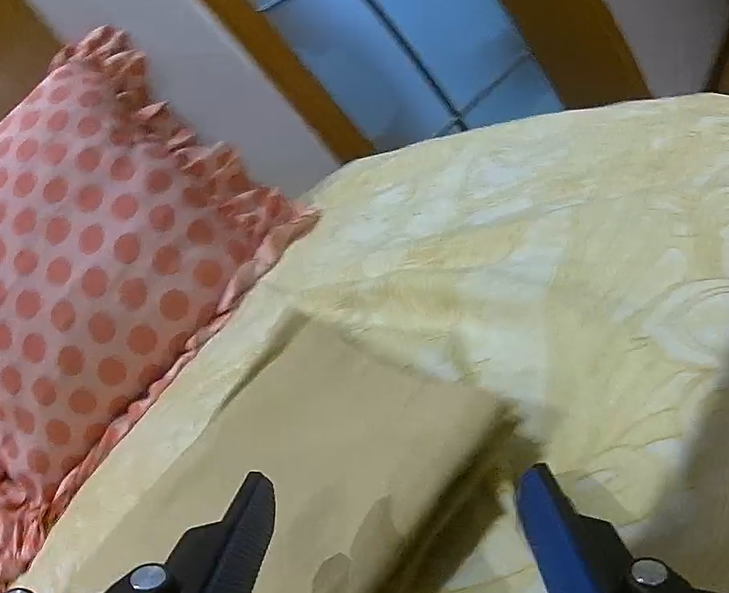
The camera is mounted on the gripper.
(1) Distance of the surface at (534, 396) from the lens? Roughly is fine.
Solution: approx. 138 mm
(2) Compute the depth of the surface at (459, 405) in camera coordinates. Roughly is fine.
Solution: approx. 141 mm
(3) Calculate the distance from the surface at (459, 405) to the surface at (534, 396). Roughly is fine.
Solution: approx. 23 mm
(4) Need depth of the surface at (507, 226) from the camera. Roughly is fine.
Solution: approx. 219 mm
